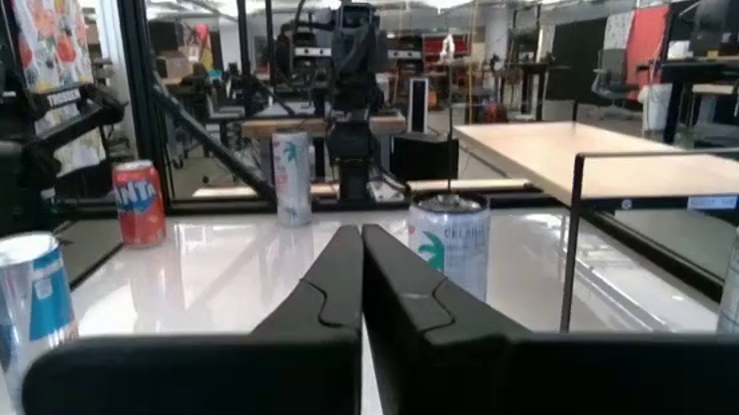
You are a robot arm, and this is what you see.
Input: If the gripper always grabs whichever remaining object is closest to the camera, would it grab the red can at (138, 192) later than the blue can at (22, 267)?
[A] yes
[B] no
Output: [A]
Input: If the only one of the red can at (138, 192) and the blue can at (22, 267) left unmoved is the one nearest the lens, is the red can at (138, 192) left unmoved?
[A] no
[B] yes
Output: [A]
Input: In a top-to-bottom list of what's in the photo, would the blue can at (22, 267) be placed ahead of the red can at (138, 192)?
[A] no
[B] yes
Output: [A]
